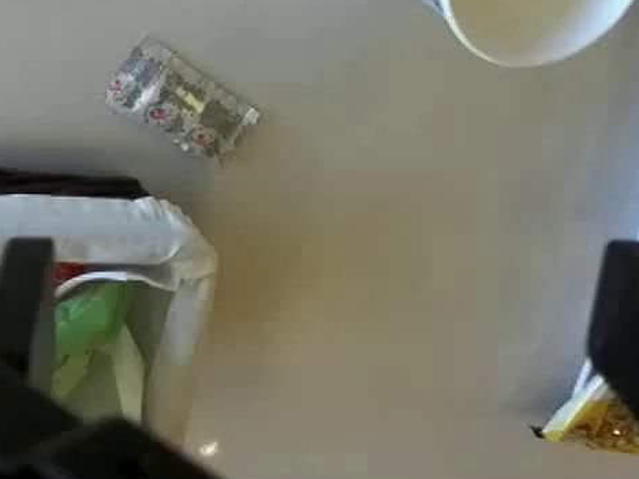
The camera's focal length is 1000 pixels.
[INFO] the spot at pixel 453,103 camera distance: 54 centimetres
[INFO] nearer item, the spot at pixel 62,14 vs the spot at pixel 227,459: the spot at pixel 62,14
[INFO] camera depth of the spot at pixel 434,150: 55 centimetres
